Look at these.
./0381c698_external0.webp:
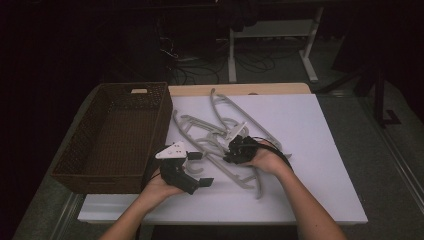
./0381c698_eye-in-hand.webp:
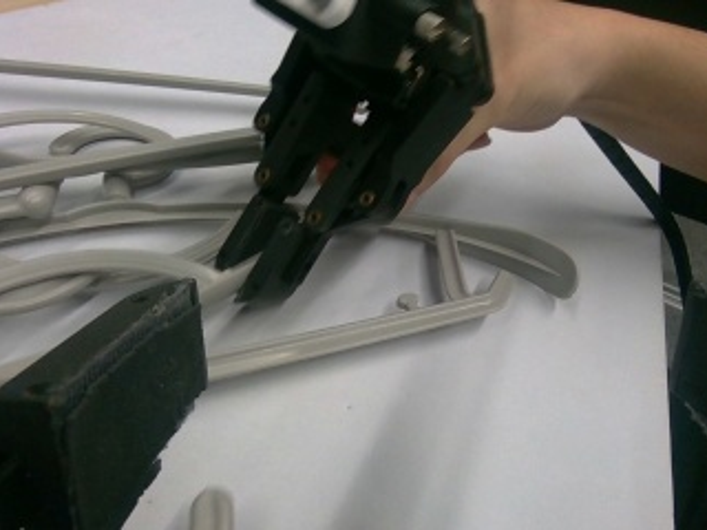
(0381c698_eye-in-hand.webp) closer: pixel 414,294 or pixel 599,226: pixel 414,294
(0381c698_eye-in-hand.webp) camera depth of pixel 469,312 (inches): 9
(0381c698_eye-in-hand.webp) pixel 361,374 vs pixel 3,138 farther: pixel 3,138
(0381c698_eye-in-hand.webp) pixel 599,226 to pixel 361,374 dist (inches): 8
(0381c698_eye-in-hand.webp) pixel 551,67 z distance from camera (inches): 8
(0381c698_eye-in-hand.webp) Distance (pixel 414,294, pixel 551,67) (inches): 5
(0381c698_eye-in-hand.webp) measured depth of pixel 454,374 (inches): 8
